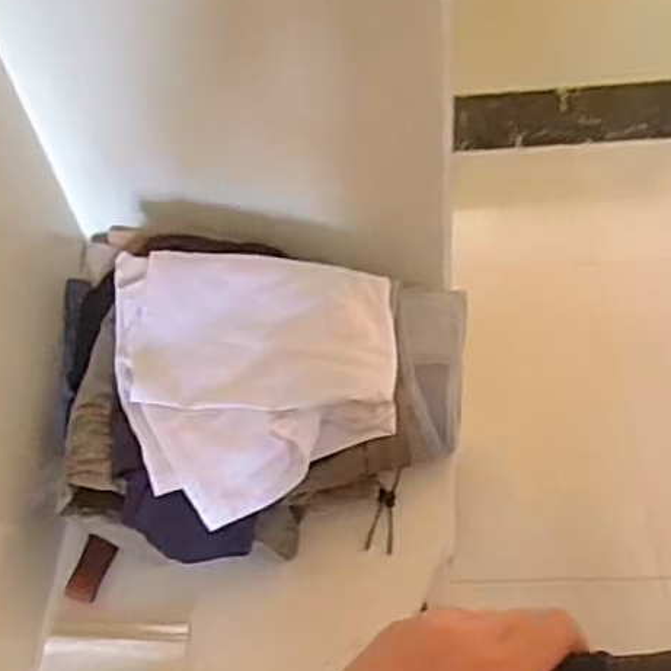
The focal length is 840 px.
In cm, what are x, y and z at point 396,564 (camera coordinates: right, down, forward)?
(5.8, 21.8, 79.2)

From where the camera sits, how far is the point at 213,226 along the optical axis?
941 millimetres

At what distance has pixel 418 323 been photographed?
35.43 inches

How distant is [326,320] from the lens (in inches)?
31.28

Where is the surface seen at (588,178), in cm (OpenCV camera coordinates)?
(67.4, -41.7, 225.1)

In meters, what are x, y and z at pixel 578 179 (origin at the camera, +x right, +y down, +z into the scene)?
(0.652, -0.416, 2.270)

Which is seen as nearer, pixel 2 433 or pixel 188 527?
pixel 188 527

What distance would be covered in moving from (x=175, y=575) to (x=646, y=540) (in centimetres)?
111.5

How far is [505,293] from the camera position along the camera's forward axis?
2358mm

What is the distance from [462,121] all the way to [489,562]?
5.056ft

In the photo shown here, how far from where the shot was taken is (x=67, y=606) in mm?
778

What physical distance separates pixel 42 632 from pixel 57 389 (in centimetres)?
23.9

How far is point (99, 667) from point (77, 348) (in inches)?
12.62

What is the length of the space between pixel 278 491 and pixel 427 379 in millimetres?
209

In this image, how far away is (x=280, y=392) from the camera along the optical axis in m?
0.768

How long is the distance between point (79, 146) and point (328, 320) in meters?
0.319

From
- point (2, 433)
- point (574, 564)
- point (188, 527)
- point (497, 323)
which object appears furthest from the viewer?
point (497, 323)

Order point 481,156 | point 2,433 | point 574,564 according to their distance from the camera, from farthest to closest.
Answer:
point 481,156, point 574,564, point 2,433

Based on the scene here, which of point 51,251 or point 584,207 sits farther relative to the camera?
point 584,207

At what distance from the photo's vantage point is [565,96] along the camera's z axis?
8.624 ft

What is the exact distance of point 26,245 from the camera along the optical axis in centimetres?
84.4

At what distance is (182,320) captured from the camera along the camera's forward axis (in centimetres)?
80.3
